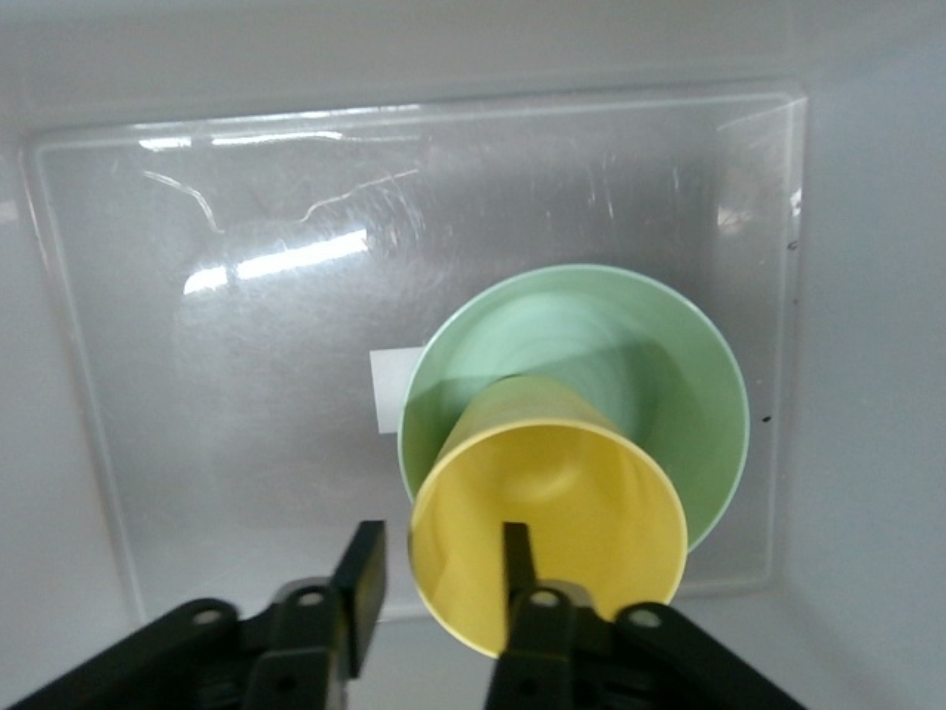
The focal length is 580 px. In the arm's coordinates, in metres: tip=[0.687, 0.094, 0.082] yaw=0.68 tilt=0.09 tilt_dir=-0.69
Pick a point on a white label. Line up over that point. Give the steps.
White label: pixel (388, 388)
Going straight down, the gripper lands at: (442, 572)
Gap right in the image ≈ -0.025 m
Gap up in the image ≈ 0.039 m
Image right, in the arm's axes = (cos(yaw), sin(yaw)) = (cos(0.68), sin(0.68)) = (0.778, 0.629)
Image up, in the arm's axes = (-sin(yaw), cos(yaw)) = (-0.629, 0.778)
Move = gap right × image right + gap up × image up = -0.025 × (0.778, 0.629) + 0.039 × (-0.629, 0.778) = (-0.044, 0.015) m
Target = tip + move = (0.687, 0.094) + (-0.044, 0.015) = (0.643, 0.109) m
Length of the move = √((-0.044)² + 0.015²) = 0.046 m
Lined up before moving (within 0.02 m)? 0.046 ≥ 0.02, so no
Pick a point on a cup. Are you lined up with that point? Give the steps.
Cup: pixel (555, 518)
Going straight down, the gripper lands at: (442, 572)
Gap right in the image ≈ 0.042 m
Gap up in the image ≈ -0.011 m, after correcting for the viewing angle (in raw pixels, the point is above the landing spot)
Image right, in the arm's axes = (cos(yaw), sin(yaw)) = (cos(0.68), sin(0.68)) = (0.778, 0.629)
Image up, in the arm's axes = (-sin(yaw), cos(yaw)) = (-0.629, 0.778)
Move = gap right × image right + gap up × image up = 0.042 × (0.778, 0.629) + (-0.011) × (-0.629, 0.778) = (0.040, 0.018) m
Target = tip + move = (0.687, 0.094) + (0.040, 0.018) = (0.727, 0.112) m
Length of the move = √(0.040² + 0.018²) = 0.044 m
Lined up (within 0.02 m)? 0.044 ≥ 0.02, so no
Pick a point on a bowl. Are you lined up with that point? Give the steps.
Bowl: pixel (651, 370)
Going straight down, the gripper lands at: (442, 572)
Gap right in the image ≈ 0.082 m
Gap up in the image ≈ 0.044 m
Image right, in the arm's axes = (cos(yaw), sin(yaw)) = (cos(0.68), sin(0.68)) = (0.778, 0.629)
Image up, in the arm's axes = (-sin(yaw), cos(yaw)) = (-0.629, 0.778)
Move = gap right × image right + gap up × image up = 0.082 × (0.778, 0.629) + 0.044 × (-0.629, 0.778) = (0.036, 0.086) m
Target = tip + move = (0.687, 0.094) + (0.036, 0.086) = (0.723, 0.180) m
Length of the move = √(0.036² + 0.086²) = 0.093 m
Lined up (within 0.02 m)? 0.093 ≥ 0.02, so no
